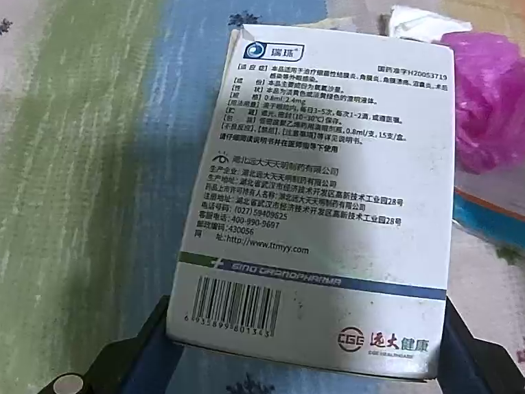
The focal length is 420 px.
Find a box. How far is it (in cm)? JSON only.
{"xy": [318, 200], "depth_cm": 10.8}
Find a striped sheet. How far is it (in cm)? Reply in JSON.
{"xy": [37, 103], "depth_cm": 21.6}
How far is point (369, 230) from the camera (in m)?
0.105
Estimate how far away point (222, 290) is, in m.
0.102
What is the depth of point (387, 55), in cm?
12.1
